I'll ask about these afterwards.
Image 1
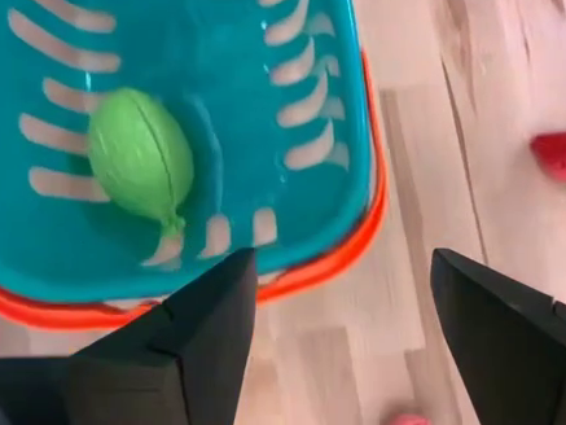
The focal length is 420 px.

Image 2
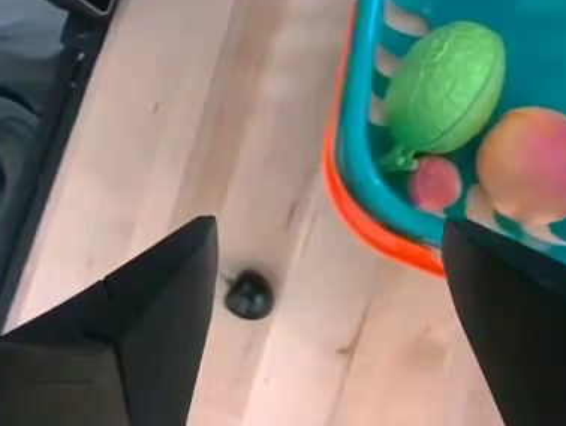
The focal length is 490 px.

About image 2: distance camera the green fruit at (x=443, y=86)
21.6 centimetres
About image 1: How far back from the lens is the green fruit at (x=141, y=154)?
20.4 centimetres
